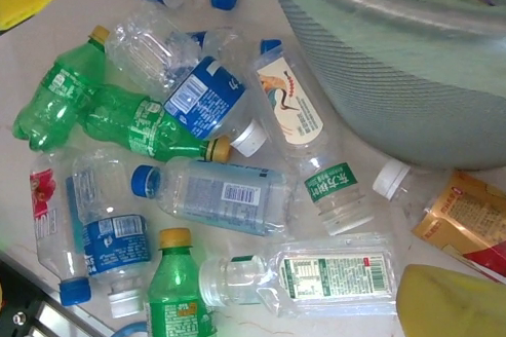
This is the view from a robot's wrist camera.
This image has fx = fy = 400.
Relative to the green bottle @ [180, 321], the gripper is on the right.
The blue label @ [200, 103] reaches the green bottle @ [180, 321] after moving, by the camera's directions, 1 inch to the left, 7 inches down and 0 inches back.
